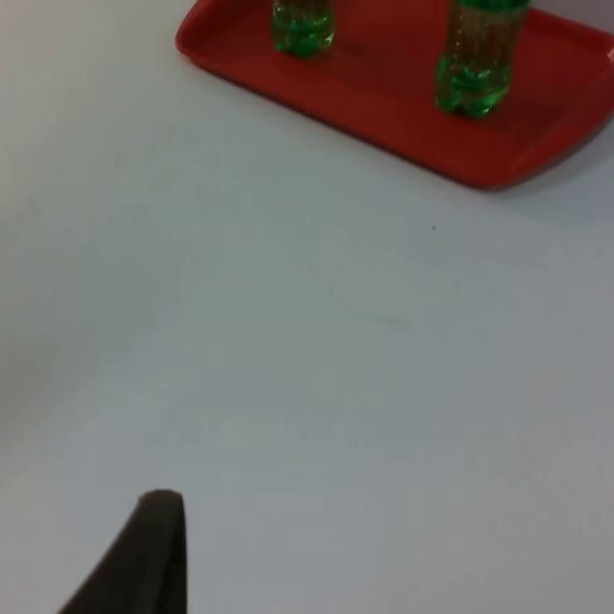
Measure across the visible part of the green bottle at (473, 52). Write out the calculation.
Physical span ≈ 5.2 cm
Endpoints: (445, 46), (510, 61)
Apparent span = √((510 − 445)² + (61 − 46)²) = 67 px
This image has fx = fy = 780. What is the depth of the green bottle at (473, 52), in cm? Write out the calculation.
Distance = focal length × physical span ÷ apparent span = 780 × 5.2 ÷ 67 = 60.5 cm
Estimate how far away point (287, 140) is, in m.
0.649
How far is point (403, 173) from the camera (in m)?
0.613
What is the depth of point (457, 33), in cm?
61.4
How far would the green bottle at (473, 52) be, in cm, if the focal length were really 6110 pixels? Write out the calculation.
Distance = focal length × physical span ÷ apparent span = 6110 × 5.2 ÷ 67 = 474.2 cm
